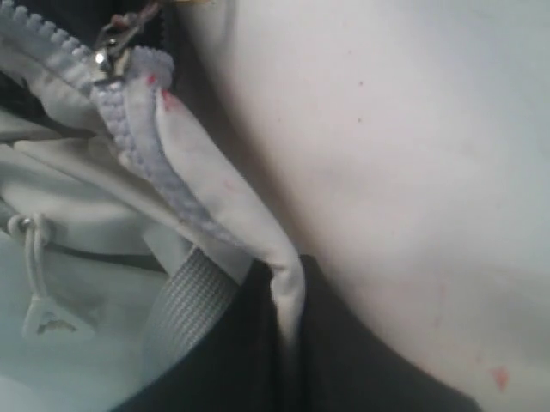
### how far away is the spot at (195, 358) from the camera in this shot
approx. 72 mm

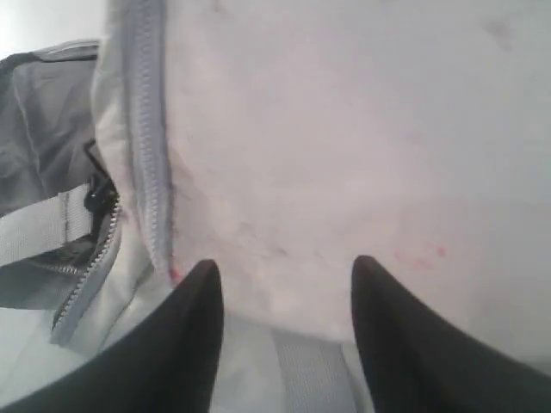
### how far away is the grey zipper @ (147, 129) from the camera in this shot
approx. 219 mm

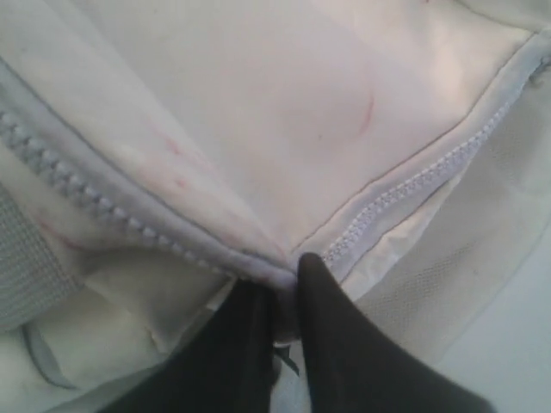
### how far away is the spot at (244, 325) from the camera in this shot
approx. 83 mm

